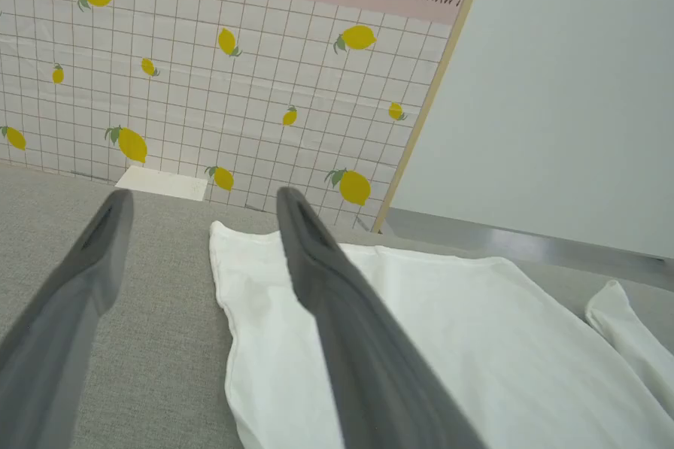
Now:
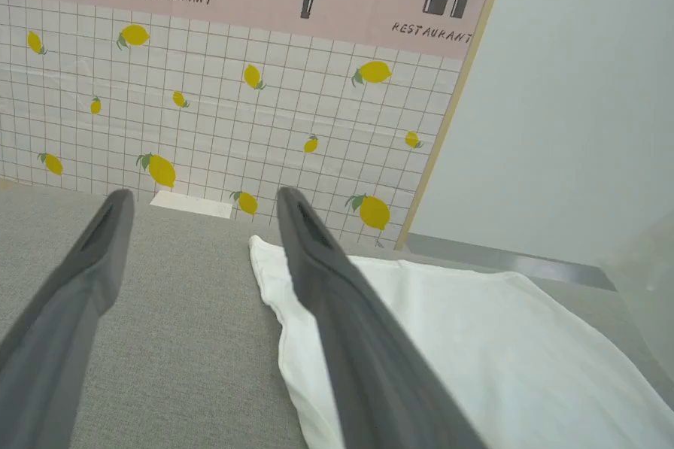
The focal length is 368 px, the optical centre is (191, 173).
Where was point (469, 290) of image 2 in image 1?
[452, 280]
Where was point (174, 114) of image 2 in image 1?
[143, 84]
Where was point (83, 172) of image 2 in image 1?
[49, 147]
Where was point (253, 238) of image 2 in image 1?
[215, 224]
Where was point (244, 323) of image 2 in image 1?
[193, 328]
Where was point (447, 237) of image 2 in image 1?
[427, 212]
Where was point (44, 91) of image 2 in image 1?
[1, 58]
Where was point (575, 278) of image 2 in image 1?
[548, 251]
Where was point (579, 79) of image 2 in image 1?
[571, 48]
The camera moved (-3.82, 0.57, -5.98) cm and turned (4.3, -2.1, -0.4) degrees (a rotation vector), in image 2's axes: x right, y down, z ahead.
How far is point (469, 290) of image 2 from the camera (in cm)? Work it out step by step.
Match in image 1: (452, 280)
Lens distortion: too large to triangulate
Depth by eye: about 42.6 cm
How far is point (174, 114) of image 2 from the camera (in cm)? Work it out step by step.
Match in image 1: (143, 84)
Lens distortion: small
Corrected for the turn = (143, 84) rotated by (-4.3, 2.1, 0.4) degrees = (158, 113)
Disparity in x = 158 - 174 = -16 px
Pixels from centre = 158 - 191 = -33 px
Depth = (focal length * move right - pixels from centre * move ahead) / disparity = (368 * (-3.82) - (-33) * (-5.98)) / (-16) = (-1405.76 - 197.34) / (-16) = -1603.1 / (-16) = 100.2 cm
